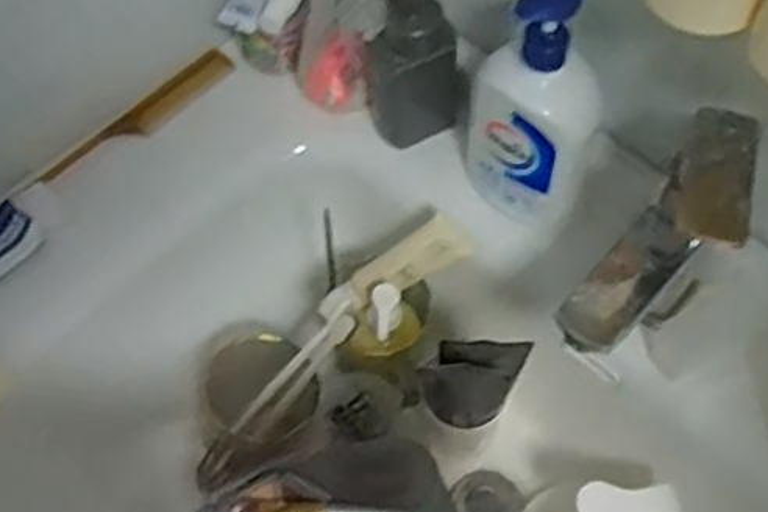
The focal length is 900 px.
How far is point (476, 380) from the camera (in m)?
0.595
